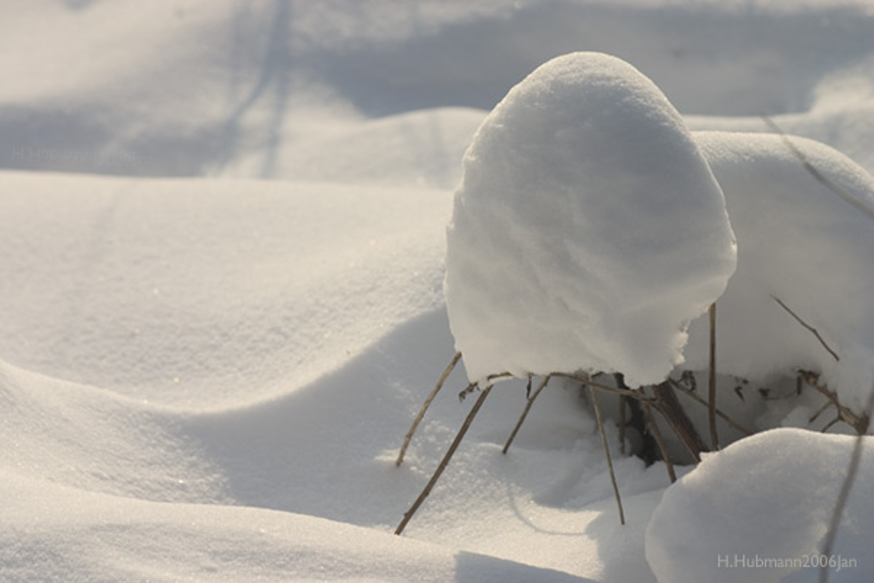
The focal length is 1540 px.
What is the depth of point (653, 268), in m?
1.404
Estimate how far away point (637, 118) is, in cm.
142.5
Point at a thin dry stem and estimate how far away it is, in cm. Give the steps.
Pixel: (445, 461)
Endpoints: (398, 534), (491, 385)
Size in the image = sqrt((491 - 398)**2 + (534 - 385)**2) = 176 px
Real size ~ 17.9 cm
Distance = focal length * real size / size in the image = 1540 * 17.9 / 176 = 156.6 cm
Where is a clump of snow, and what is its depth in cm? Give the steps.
Pixel: (584, 228)
Endpoints: (561, 370), (611, 59)
Size in the image = sqrt((611 - 561)**2 + (370 - 59)**2) = 315 px
Real size ~ 29.5 cm
Distance = focal length * real size / size in the image = 1540 * 29.5 / 315 = 144.2 cm
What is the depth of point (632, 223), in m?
1.408
